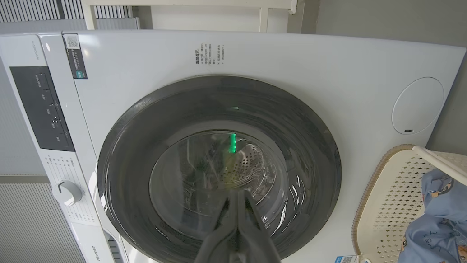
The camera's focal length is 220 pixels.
Where along the depth axis is the knob near <67, 193>, counting from the camera?
A. 428 mm B. 712 mm

A

how wide would u say the knob near <67, 193> is
A. 80 mm B. 132 mm C. 49 mm

C

